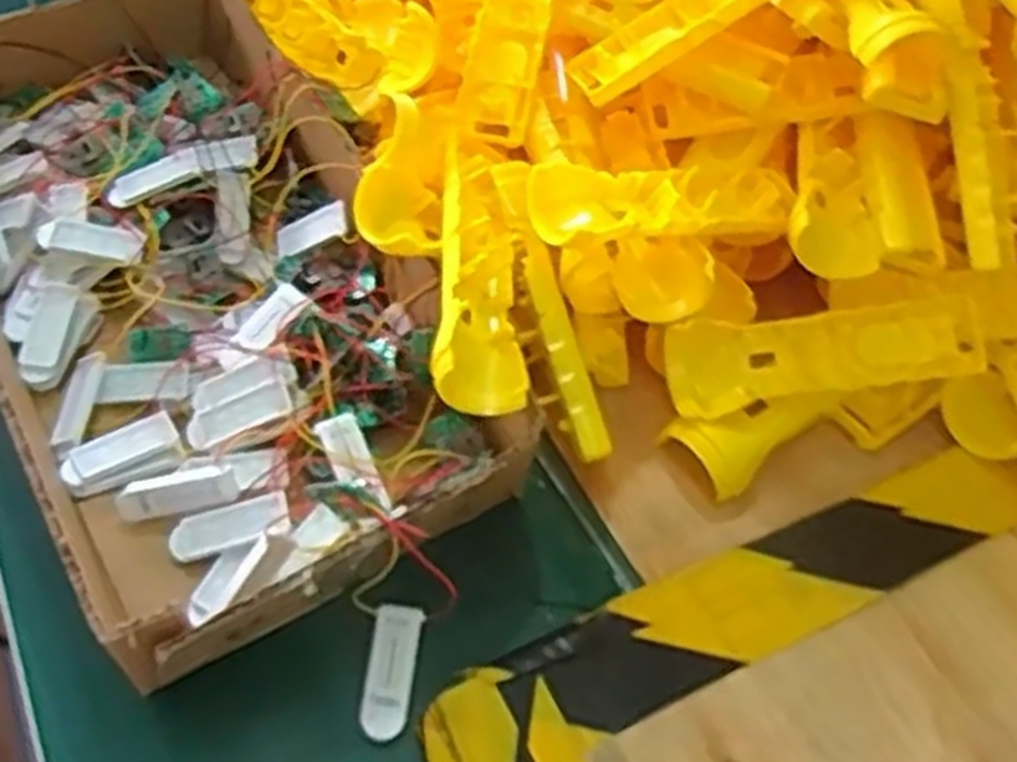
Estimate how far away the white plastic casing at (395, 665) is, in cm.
47.8
